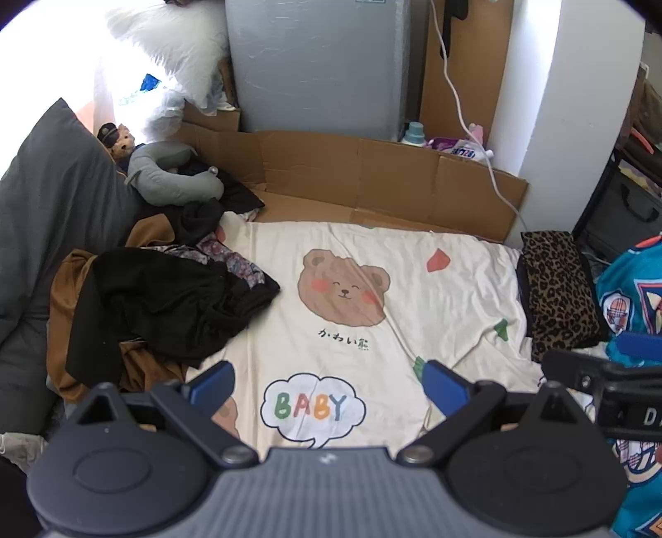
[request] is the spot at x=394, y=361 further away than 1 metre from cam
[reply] No
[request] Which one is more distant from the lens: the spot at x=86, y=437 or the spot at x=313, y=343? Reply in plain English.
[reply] That's the spot at x=313, y=343.
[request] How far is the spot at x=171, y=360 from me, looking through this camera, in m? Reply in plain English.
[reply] Depth: 0.543 metres.
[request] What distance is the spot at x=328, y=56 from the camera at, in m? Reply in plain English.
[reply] Its depth is about 0.572 metres.
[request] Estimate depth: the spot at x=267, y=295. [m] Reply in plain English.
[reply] It's about 0.641 metres away.
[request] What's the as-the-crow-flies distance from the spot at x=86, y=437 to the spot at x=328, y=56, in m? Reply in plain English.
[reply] It's about 0.796 metres.
